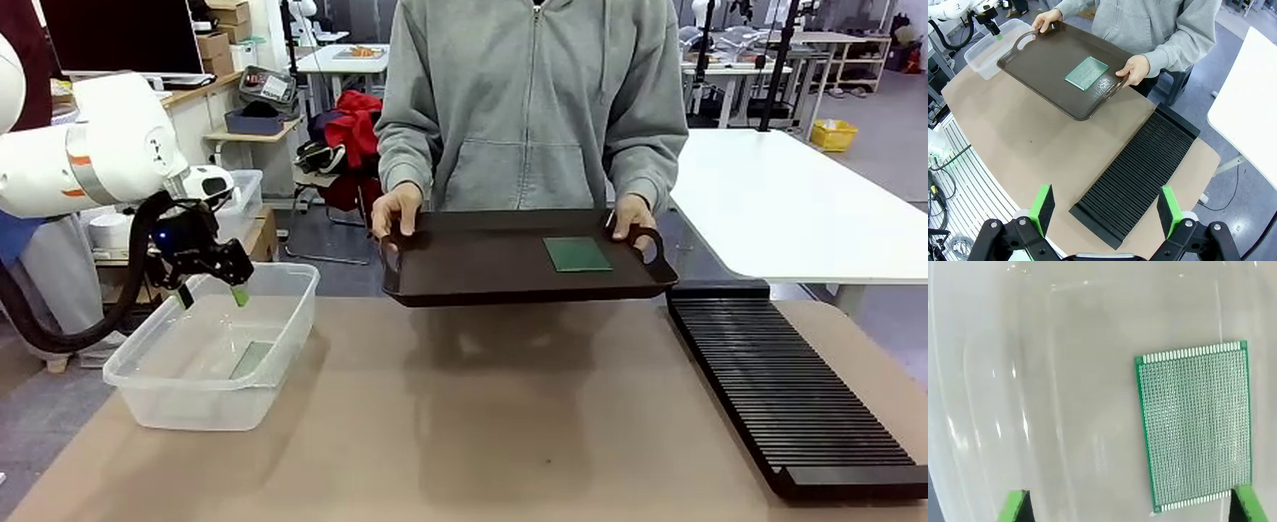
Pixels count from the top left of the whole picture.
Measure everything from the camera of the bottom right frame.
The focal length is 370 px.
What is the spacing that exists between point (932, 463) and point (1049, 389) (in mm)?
111

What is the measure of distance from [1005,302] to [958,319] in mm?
63

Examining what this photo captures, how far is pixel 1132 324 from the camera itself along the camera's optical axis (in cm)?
23.1

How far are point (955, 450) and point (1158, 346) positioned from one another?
0.465 feet

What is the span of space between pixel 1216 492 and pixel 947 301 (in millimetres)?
227

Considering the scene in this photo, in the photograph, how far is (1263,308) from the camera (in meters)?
0.233

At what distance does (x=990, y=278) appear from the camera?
0.674 feet

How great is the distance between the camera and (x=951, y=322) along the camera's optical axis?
154mm

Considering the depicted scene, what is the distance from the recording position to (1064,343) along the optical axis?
0.760ft

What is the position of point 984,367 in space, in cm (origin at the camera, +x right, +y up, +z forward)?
(-7.6, 1.5, 22.8)

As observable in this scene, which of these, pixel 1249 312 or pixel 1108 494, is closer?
pixel 1249 312

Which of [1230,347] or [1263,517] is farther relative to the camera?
[1230,347]

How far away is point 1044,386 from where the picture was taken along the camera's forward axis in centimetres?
23.9

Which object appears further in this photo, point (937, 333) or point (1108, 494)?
point (1108, 494)

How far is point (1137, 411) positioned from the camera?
9.72 inches

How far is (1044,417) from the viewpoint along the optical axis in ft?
0.803

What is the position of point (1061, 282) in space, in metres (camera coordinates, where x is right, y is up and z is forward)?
(-0.026, 0.067, 0.221)
